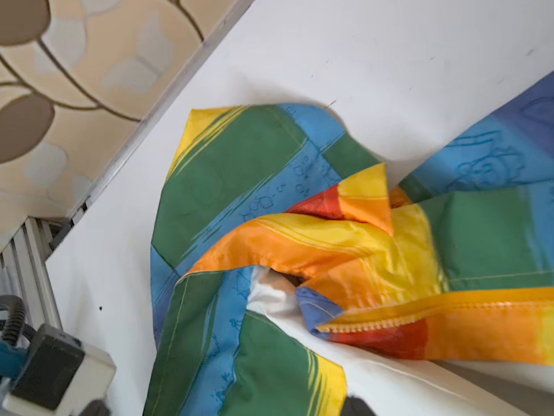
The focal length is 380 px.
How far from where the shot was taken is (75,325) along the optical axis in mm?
388

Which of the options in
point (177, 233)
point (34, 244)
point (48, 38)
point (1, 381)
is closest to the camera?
point (1, 381)

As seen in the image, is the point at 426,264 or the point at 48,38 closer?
the point at 426,264

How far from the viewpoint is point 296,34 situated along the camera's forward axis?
0.337m

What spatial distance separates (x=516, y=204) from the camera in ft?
0.684

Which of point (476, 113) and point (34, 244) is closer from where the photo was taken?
point (476, 113)

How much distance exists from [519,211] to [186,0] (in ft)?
1.213

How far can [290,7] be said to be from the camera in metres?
0.346

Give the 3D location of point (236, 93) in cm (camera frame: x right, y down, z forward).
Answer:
(-4.0, -10.2, 35.3)

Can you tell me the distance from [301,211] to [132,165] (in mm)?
243

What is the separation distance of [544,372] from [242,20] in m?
0.342

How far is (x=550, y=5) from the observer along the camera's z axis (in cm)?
25.6

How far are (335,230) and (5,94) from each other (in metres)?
0.363

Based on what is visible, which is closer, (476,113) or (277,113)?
(476,113)

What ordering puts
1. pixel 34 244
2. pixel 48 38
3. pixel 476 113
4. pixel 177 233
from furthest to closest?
pixel 34 244
pixel 48 38
pixel 177 233
pixel 476 113

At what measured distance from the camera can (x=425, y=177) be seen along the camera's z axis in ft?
0.837

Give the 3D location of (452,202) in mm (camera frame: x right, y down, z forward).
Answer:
(95, -3, 226)

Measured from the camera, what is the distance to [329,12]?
327 mm

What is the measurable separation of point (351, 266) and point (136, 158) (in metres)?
0.281

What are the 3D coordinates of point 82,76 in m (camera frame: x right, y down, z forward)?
(-0.217, -0.138, 0.391)

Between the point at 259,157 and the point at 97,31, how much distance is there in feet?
0.785

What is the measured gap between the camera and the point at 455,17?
28.0 cm

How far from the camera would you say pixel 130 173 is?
0.398 metres
